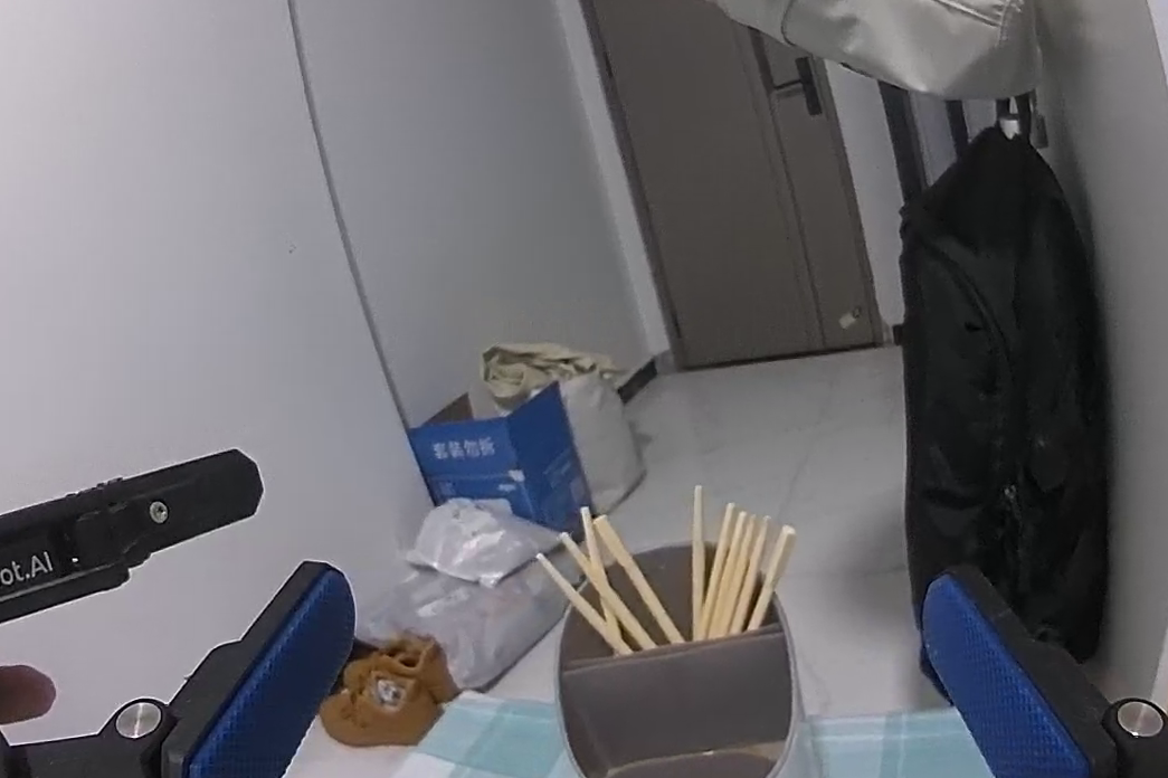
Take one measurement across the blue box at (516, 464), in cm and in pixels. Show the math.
Real size ≈ 35.1 cm
Endpoints: (429, 490), (575, 447)
Apparent size = sqrt((575 - 429)^2 + (490 - 447)^2) = 152 px
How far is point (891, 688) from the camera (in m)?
0.89
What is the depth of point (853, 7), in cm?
34.0
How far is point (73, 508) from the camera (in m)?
0.09
